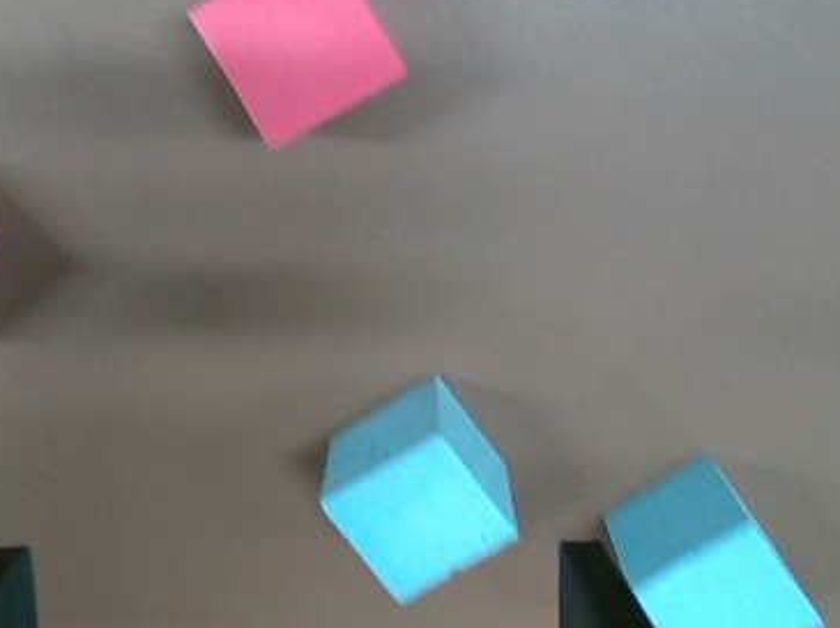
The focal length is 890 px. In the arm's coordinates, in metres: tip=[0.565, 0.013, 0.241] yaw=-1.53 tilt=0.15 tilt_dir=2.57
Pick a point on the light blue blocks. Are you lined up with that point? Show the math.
Light blue blocks: at (420, 486)
Where the gripper would land: (374, 233)
Gap right in the image ~ 0.020 m
Gap up in the image ~ -0.093 m
Image right, in the arm's axes = (cos(yaw), sin(yaw)) = (cos(-1.53), sin(-1.53)) = (0.041, -0.999)
Image up, in the arm's axes = (-sin(yaw), cos(yaw)) = (0.999, 0.041)
Move = gap right * image right + gap up * image up = 0.020 * (0.041, -0.999) + (-0.093) * (0.999, 0.041) = (-0.092, -0.024) m
New position = tip + move = (0.565, 0.013) + (-0.092, -0.024) = (0.473, -0.011) m
Length of the move = sqrt((-0.092)**2 + (-0.024)**2) = 0.095 m
Lined up (within 0.02 m)? 0.095 >= 0.02, so no
